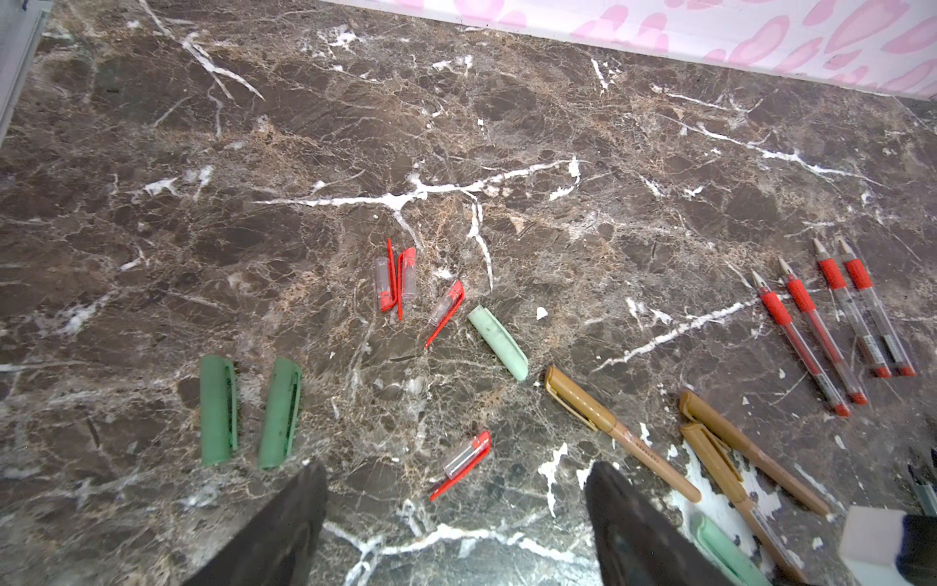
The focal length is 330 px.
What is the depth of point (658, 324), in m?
0.28
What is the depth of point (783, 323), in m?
0.30
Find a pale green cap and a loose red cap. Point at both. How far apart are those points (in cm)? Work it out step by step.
Pale green cap: pixel (497, 342), depth ≈ 23.5 cm
Loose red cap: pixel (463, 462), depth ≈ 21.3 cm
Offset across the image ≈ 7.4 cm
Depth offset = 23.5 - 21.3 = 2.2 cm
Distance = √(offset across the image² + depth offset²) = √(7.4² + 2.2²) = 7.7 cm
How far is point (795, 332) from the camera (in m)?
0.30
